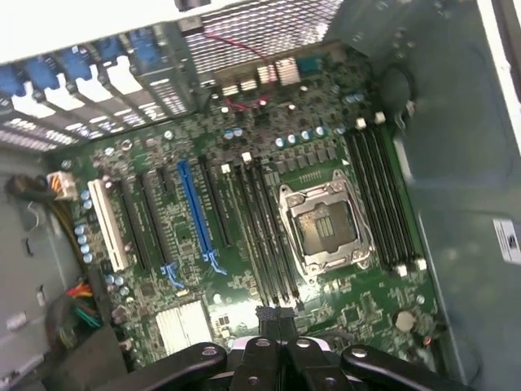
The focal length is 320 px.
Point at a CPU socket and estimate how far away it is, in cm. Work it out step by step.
Position in the image: (326, 227)
Endpoints: (312, 187), (339, 267)
Apparent size = sqrt((339 - 312)^2 + (267 - 187)^2) = 84 px
Real size ≈ 8.4 cm
Distance from the camera = focal length * real size / apparent size = 320 * 8.4 / 84 = 32.0 cm
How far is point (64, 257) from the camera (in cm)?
29.0
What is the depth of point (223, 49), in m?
0.25
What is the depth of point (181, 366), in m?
0.08
